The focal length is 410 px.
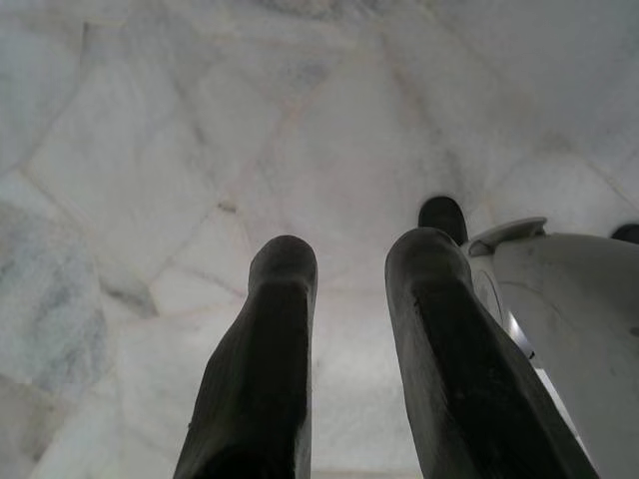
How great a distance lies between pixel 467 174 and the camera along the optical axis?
583 millimetres

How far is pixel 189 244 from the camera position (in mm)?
657

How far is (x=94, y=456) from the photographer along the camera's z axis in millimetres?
730

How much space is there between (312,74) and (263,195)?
19.3 cm

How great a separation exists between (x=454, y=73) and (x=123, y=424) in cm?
78.9

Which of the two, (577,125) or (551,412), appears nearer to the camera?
(551,412)

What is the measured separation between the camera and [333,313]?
63.9 cm

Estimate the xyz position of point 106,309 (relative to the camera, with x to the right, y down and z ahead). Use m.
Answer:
(-0.370, 0.121, 0.696)

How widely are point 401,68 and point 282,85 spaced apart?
17.6 centimetres

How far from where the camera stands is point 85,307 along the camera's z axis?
703 mm

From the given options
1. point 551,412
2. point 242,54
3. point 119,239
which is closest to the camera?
point 551,412

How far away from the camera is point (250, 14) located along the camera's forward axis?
60.7 cm

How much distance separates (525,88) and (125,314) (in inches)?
28.15

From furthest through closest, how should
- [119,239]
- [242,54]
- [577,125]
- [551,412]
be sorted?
[119,239] > [242,54] > [577,125] > [551,412]

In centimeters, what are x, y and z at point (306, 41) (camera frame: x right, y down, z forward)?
(-2.3, -29.0, 59.5)

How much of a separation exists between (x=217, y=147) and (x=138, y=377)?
41.8 cm

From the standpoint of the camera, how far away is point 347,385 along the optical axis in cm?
65.1

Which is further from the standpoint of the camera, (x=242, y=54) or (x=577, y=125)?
(x=242, y=54)

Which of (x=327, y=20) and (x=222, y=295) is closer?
(x=327, y=20)

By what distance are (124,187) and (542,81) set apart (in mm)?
652

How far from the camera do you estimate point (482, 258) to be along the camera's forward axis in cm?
33.5

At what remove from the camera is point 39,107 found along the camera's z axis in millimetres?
685

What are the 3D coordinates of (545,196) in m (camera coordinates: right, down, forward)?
(0.316, -0.061, 0.572)
